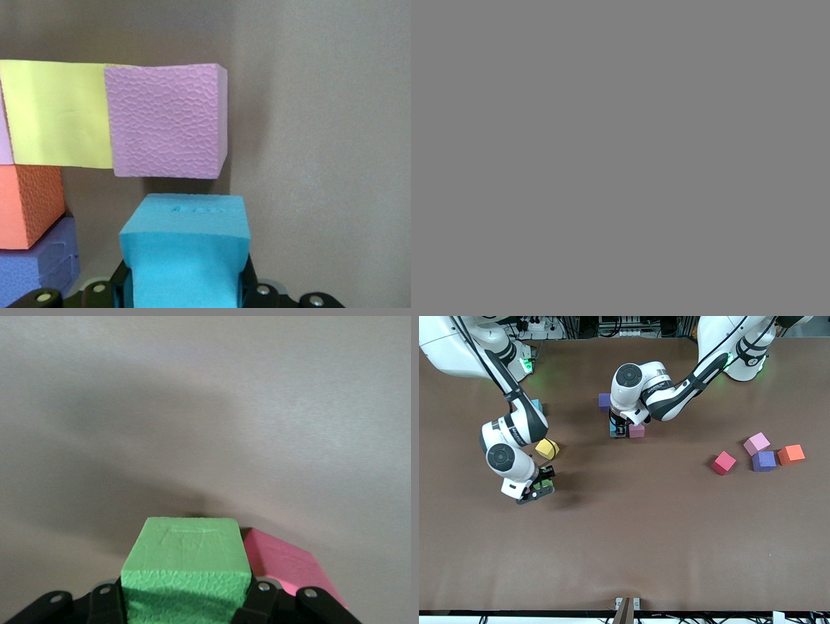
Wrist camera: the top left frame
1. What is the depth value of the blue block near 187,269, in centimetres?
13.0 cm
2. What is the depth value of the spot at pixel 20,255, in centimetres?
19.1 cm
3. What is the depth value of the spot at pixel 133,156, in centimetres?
15.7 cm
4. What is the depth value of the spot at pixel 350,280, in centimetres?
22.6 cm
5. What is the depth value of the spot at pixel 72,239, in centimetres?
24.4 cm
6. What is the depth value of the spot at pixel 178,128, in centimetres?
15.0 cm
